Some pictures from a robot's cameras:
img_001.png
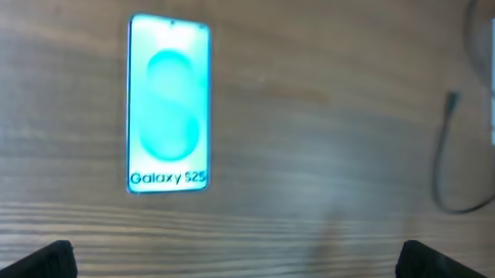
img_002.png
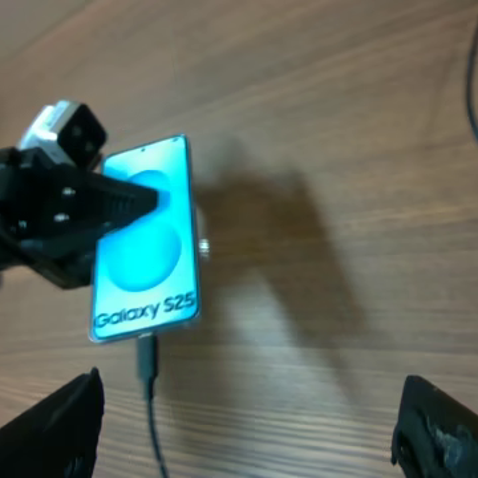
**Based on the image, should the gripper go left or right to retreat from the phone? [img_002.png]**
right

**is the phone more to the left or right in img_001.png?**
left

